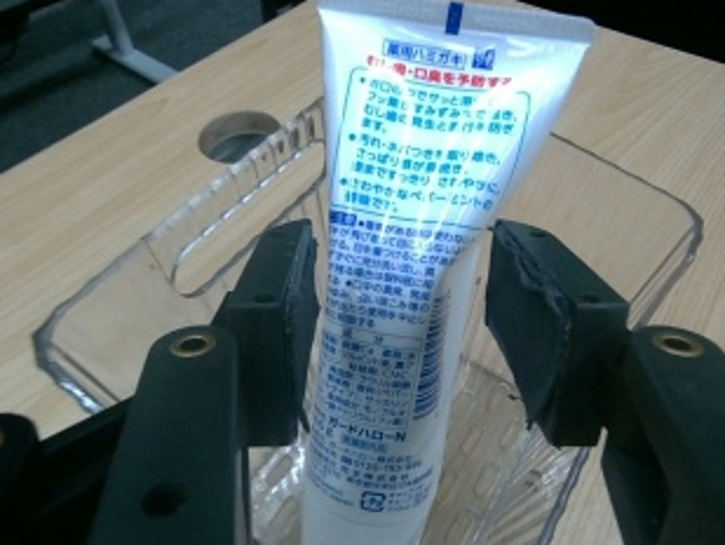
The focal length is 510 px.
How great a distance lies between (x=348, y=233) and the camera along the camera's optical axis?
95 mm

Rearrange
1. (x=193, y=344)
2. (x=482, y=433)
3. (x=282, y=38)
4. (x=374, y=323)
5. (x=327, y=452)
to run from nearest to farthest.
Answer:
(x=193, y=344) < (x=374, y=323) < (x=327, y=452) < (x=482, y=433) < (x=282, y=38)

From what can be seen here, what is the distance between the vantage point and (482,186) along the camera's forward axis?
9.2 centimetres

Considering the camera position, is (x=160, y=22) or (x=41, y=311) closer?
(x=41, y=311)

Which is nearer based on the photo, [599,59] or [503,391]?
[503,391]

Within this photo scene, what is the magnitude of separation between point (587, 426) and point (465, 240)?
3.7 centimetres

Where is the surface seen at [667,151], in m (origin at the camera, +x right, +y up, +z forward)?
(0.172, 0.068, 0.284)

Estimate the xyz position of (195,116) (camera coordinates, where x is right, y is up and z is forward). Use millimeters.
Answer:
(-104, 97, 317)

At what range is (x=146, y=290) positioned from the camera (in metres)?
0.107

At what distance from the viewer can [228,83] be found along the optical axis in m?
0.338

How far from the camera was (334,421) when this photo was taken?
0.368 feet

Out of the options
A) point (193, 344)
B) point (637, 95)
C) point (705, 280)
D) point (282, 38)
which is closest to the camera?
point (193, 344)

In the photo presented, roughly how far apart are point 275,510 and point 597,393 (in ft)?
0.422

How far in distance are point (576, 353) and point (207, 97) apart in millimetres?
313

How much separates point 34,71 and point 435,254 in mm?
1884

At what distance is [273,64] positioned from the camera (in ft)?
1.145

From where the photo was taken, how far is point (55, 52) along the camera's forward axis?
5.292 ft

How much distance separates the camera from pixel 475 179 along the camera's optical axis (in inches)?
3.62

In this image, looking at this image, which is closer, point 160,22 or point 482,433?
point 482,433

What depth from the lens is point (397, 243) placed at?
3.70 inches

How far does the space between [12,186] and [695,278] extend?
0.355 metres

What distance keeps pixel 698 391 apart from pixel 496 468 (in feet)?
0.429

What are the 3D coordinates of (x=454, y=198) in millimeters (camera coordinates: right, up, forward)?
(17, 13, 92)
